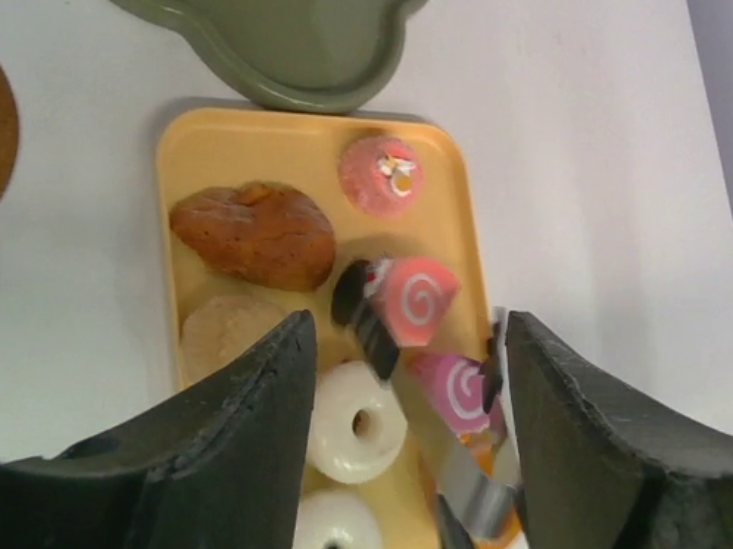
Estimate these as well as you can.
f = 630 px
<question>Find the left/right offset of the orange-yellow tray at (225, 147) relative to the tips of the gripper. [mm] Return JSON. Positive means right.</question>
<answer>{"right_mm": -113}</answer>
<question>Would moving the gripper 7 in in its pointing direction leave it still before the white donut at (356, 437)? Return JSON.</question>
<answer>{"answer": false}</answer>
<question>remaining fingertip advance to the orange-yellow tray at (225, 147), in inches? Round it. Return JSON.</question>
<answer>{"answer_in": 8}</answer>
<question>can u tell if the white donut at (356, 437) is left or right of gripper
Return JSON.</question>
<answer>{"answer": "left"}</answer>
